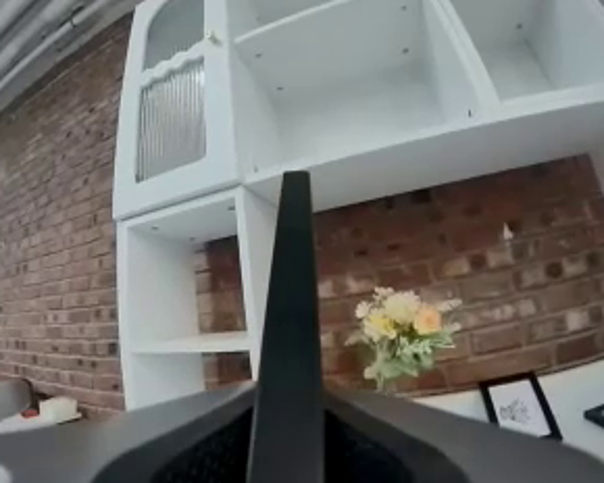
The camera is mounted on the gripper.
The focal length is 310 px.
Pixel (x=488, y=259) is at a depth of 64.2 cm.
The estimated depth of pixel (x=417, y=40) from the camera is 59.2 cm.
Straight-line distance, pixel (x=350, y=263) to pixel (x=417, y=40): 52.6 cm.
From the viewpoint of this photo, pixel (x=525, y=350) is 58.9 cm away.
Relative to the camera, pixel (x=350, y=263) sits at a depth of 73.1 cm.
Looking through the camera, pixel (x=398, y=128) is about 66.3 cm away.
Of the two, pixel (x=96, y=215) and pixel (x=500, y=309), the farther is pixel (x=96, y=215).
